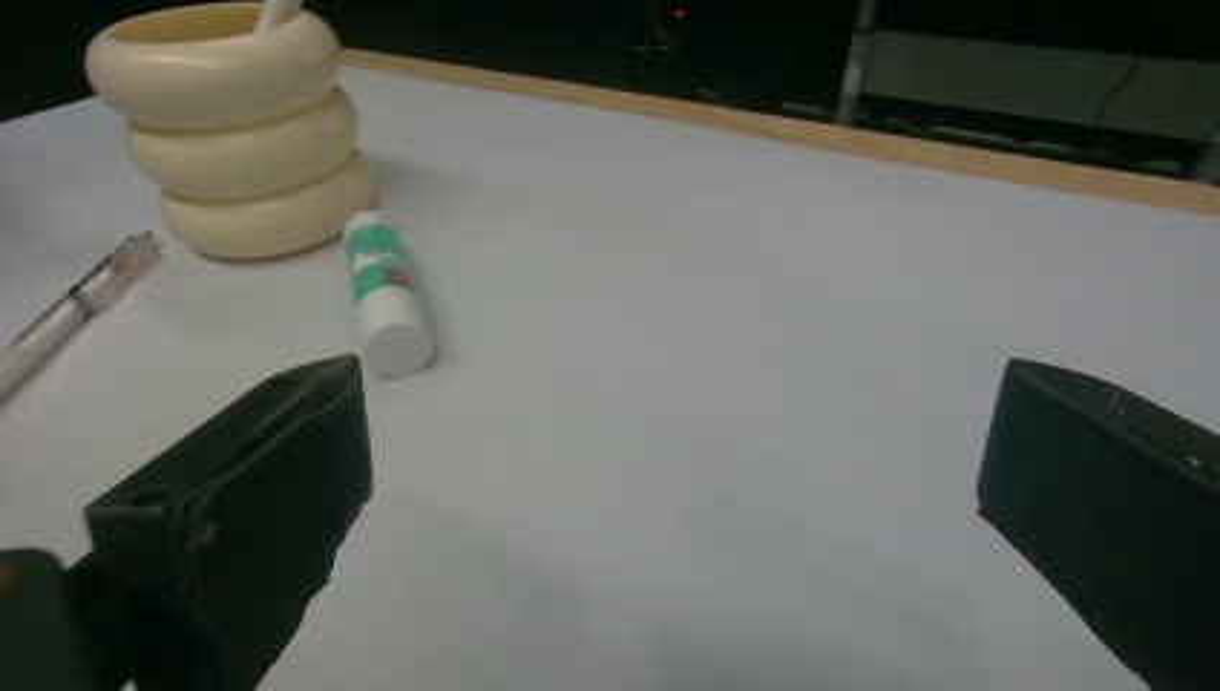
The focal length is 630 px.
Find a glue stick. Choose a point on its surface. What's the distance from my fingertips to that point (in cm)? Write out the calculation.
Where the fingertips would meet: at (659, 380), depth ≈ 11.2 cm
Glue stick: at (384, 289), depth ≈ 24.3 cm
Forward = object depth - fingertip depth = 24.3 - 11.2 = 13.1 cm
Right of the fingertips ≈ -9.7 cm
Down from the fingertips ≈ -2.8 cm
Total distance = sqrt(forward^2 + right^2 + down^2) = sqrt(13.1^2 + (-9.7)^2 + (-2.8)^2) = 16.5 cm
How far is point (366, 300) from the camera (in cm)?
24.1
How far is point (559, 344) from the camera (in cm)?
25.3
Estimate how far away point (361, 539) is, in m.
0.19
